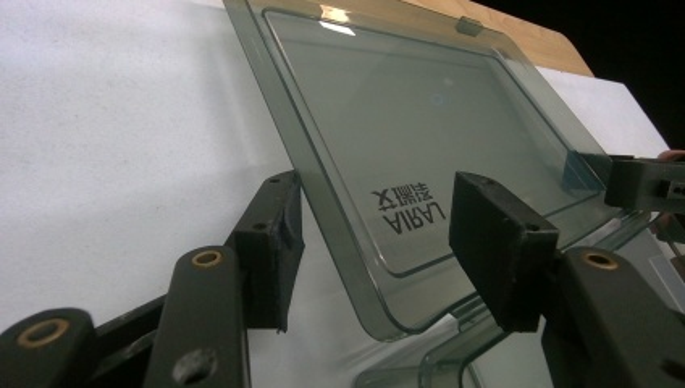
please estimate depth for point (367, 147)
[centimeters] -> About 13.6 cm
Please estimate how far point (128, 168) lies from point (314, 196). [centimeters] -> About 5.0 cm
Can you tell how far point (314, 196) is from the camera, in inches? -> About 4.0 in
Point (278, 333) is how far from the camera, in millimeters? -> About 94 mm
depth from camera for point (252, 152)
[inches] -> About 4.6 in
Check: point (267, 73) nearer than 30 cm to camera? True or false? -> True
